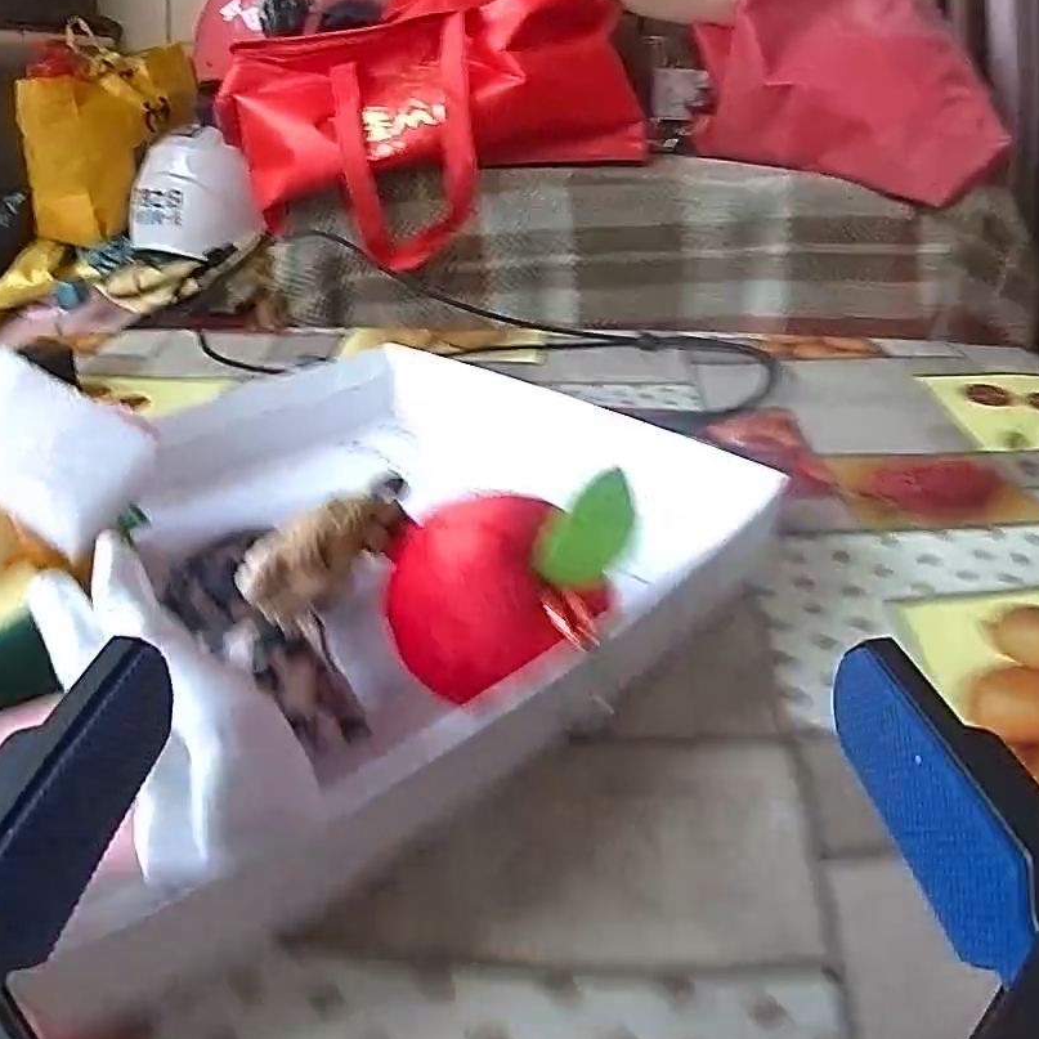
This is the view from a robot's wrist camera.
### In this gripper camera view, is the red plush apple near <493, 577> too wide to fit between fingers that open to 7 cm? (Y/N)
N

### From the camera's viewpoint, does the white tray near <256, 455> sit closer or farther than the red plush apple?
Farther

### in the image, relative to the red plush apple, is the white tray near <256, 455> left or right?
Left

